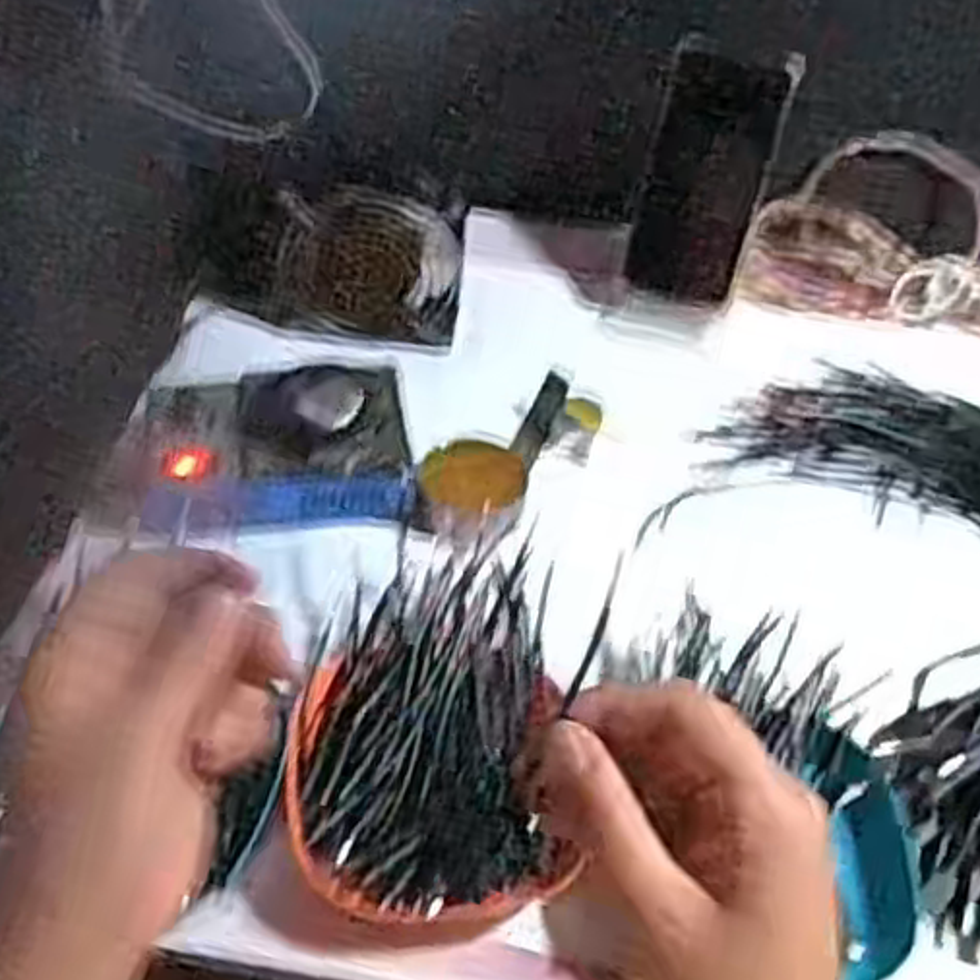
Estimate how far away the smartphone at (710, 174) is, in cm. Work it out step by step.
Edge pixels: (739, 58), (662, 305)
Real size parallel to the image plane: about 17.2 cm
Size in pixels = sqrt((739 - 662)^2 + (305 - 58)^2) = 259 px
Focal length: about 1240 px
Distance from the camera = focal length * real size / size in pixels = 1240 * 17.2 / 259 = 82.3 cm
